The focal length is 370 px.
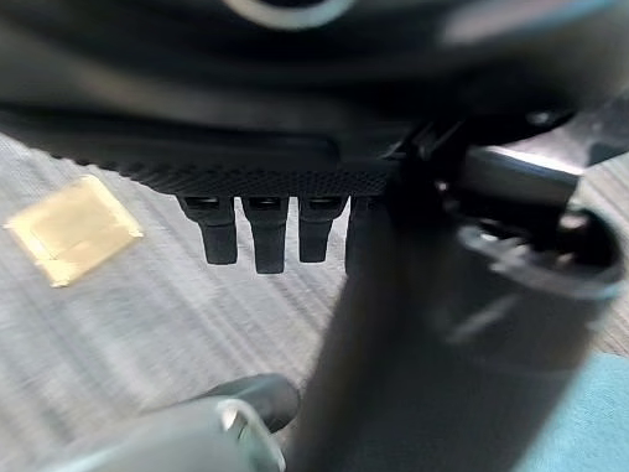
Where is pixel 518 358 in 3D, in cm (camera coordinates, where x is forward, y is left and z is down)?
(6.1, -3.3, 2.0)

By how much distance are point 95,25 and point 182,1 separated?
12 millimetres

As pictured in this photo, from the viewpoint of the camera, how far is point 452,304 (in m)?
0.063

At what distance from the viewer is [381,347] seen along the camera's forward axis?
71mm

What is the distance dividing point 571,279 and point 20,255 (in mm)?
669

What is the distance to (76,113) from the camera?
5.6 cm

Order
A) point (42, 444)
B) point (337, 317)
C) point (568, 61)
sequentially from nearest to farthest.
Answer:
1. point (568, 61)
2. point (337, 317)
3. point (42, 444)

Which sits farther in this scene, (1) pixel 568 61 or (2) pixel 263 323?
(2) pixel 263 323

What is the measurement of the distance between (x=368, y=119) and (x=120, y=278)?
574 millimetres

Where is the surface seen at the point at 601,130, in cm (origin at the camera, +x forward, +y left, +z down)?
(6.3, -4.7, -1.7)

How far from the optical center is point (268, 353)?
54.2 centimetres

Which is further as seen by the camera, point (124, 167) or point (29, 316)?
point (29, 316)

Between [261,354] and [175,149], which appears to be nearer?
[175,149]

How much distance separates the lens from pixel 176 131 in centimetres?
6.0

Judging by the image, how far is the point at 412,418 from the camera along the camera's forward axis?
0.070 m

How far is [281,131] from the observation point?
0.060 meters

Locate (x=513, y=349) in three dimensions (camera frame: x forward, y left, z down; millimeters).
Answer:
(61, -32, 18)

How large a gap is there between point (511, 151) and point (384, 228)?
0.024 meters

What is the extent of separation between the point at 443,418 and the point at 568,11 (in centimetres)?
6.4

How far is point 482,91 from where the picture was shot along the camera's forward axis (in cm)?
5.4

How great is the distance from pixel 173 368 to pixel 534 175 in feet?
1.824

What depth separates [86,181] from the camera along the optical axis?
57.2 centimetres

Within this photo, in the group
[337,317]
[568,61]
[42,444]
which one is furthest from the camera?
[42,444]
